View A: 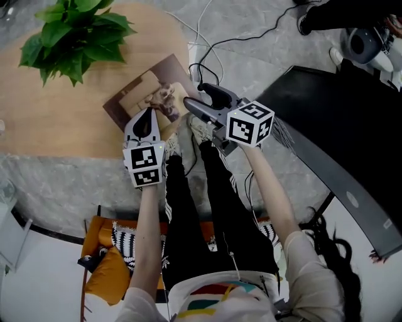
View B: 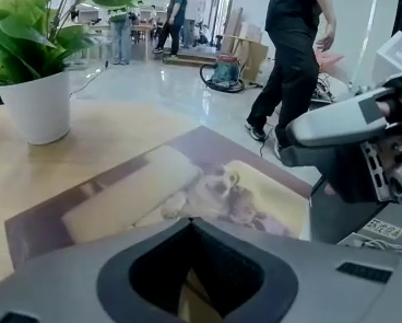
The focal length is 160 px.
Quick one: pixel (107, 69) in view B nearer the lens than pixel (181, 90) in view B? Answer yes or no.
no
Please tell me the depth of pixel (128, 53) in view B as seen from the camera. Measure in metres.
2.54
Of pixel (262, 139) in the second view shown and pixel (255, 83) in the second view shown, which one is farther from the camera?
pixel (255, 83) in the second view shown
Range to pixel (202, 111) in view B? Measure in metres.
1.49
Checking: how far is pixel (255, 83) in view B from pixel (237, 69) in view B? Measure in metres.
0.73
